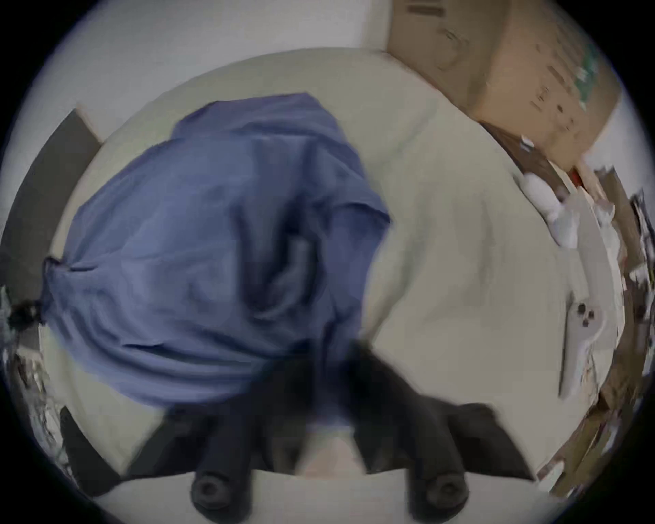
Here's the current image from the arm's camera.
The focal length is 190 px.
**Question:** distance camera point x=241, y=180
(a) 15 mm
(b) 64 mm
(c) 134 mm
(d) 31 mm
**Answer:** c

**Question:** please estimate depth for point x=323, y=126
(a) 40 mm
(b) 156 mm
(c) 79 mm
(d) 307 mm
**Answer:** b

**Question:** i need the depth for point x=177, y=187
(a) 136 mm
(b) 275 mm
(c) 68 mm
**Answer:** a

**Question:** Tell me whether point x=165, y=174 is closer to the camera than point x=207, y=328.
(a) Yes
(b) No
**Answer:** b

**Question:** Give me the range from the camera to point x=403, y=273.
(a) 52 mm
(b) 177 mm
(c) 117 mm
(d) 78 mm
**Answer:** c

